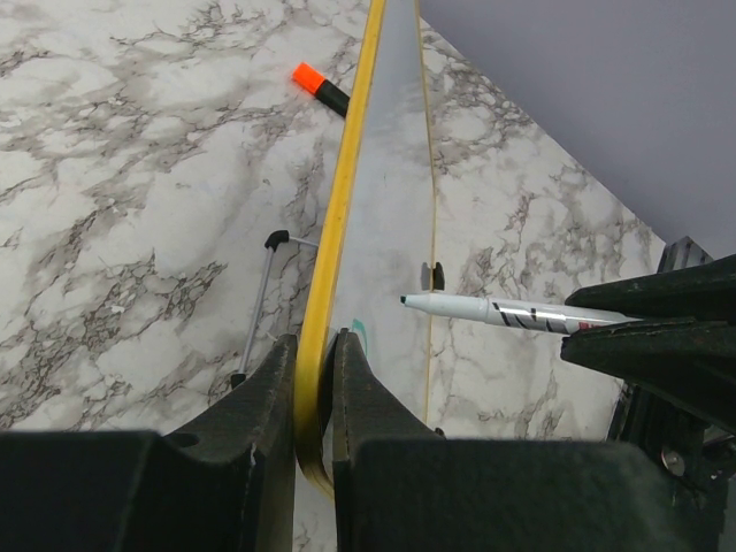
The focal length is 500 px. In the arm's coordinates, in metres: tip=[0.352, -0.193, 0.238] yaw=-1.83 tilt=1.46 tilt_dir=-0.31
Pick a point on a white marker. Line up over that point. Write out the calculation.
White marker: at (554, 319)
Spot straight below the gripper: (317, 344)
Error right in the image ≈ 0.082 m
Error up in the image ≈ 0.018 m
Image right, in the arm's axes = (cos(yaw), sin(yaw)) = (cos(-1.83), sin(-1.83)) = (-0.256, -0.967)
Image up, in the arm's axes = (-sin(yaw), cos(yaw)) = (0.967, -0.256)
Move = error right * image right + error up * image up = 0.082 * (-0.256, -0.967) + 0.018 * (0.967, -0.256) = (-0.004, -0.084) m
Goal = tip + move = (0.352, -0.193) + (-0.004, -0.084) = (0.348, -0.277) m
Distance to move = sqrt((-0.004)^2 + (-0.084)^2) = 0.084 m
Lined up before the move (within 0.02 m)? 0.084 >= 0.02, so no
